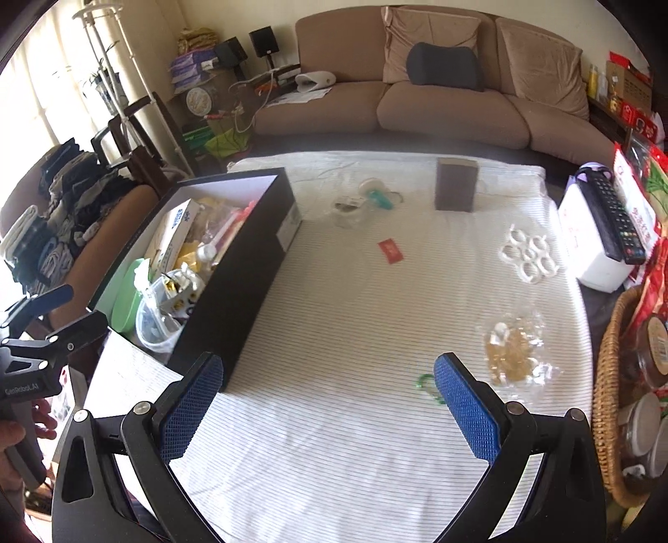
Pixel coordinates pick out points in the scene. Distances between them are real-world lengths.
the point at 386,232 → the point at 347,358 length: 22.1 centimeters
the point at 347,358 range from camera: 30.9 centimeters
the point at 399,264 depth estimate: 37.7 centimeters
